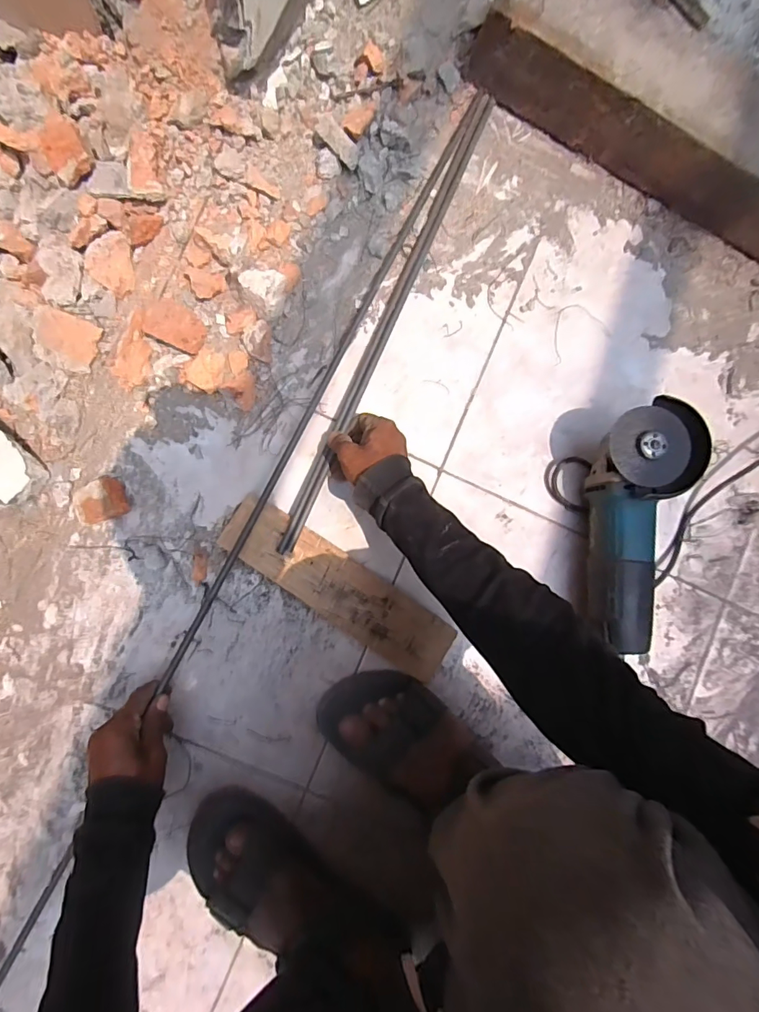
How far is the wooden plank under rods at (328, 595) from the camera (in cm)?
53.5
